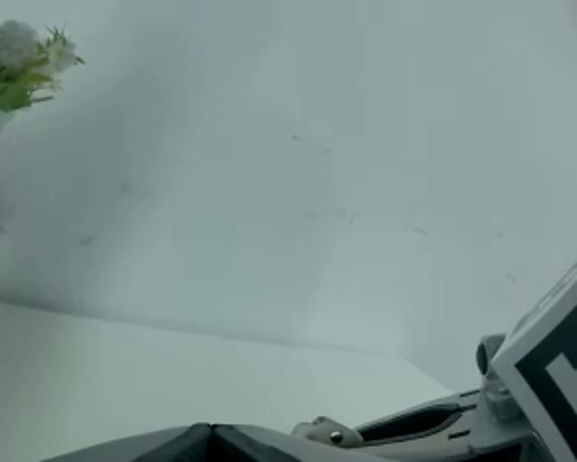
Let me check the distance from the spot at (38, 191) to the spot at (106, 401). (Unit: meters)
About 0.287 m
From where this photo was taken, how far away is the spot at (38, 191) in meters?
About 0.304 m
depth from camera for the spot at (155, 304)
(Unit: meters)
About 0.381 m
